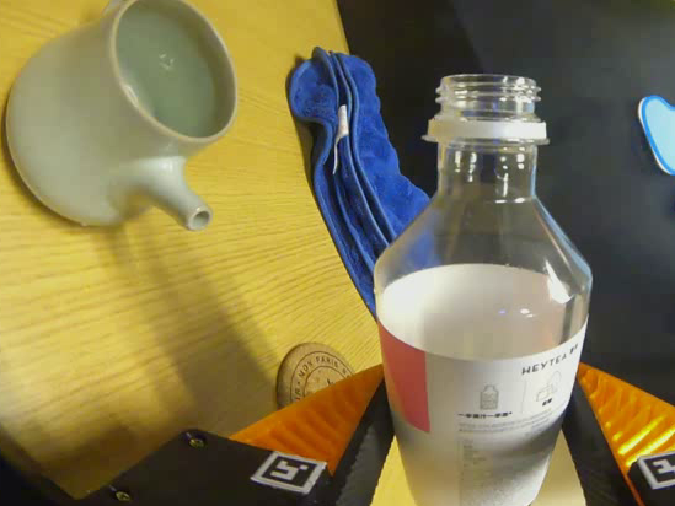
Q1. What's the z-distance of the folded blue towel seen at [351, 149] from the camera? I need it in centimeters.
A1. 30.1

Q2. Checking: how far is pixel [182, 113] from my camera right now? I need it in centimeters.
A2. 11.2

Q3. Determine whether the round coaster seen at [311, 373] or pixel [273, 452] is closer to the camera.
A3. pixel [273, 452]

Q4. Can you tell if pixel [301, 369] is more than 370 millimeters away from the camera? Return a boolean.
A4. False

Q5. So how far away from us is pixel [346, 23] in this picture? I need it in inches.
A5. 19.3

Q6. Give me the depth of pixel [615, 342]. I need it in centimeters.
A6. 38.0

